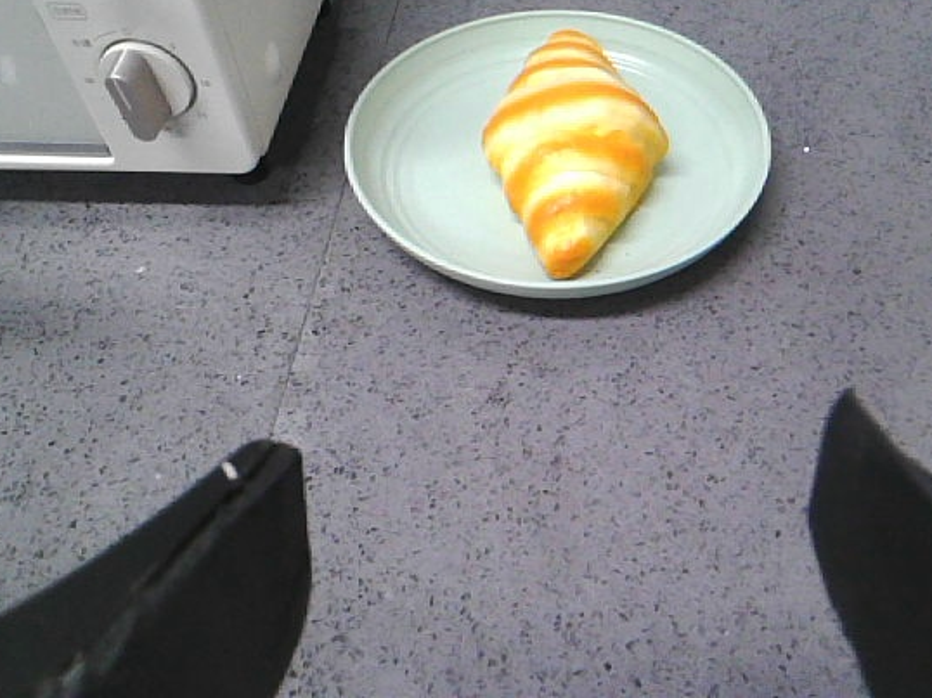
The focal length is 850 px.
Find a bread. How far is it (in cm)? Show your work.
Pixel: (574, 142)
Endpoints: (507, 92), (628, 213)
Size in the image = √((628 - 507)² + (213 - 92)²) = 171 px
Physical size ≈ 8.0 cm
Distance = focal length × physical size / size in the image = 850 × 8.0 / 171 = 39.8 cm
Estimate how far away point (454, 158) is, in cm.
41.9
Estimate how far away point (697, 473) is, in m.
0.31
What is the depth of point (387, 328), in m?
0.36
